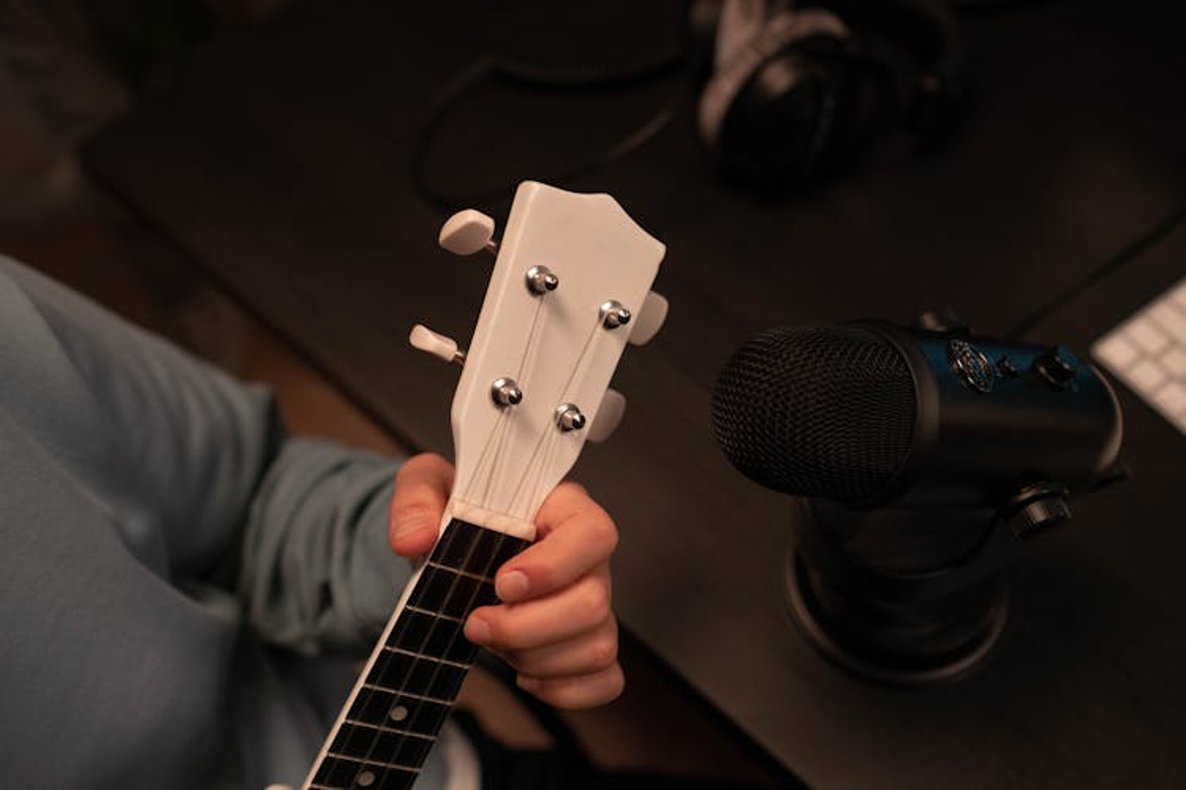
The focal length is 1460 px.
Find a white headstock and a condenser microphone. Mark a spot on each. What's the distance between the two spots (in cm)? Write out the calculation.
White headstock: pixel (546, 349), depth ≈ 65.7 cm
Condenser microphone: pixel (911, 417), depth ≈ 62.3 cm
Difference in the image plane ≈ 15.9 cm
Depth difference = 65.7 - 62.3 = 3.4 cm
Straight-line distance = √(difference in the image plane² + depth difference²) = √(15.9² + 3.4²) = 16.3 cm
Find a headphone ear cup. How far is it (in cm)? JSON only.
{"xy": [778, 98], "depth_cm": 83.4}
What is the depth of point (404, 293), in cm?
91.1
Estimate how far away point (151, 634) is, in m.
0.757
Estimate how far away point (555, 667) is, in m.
0.684
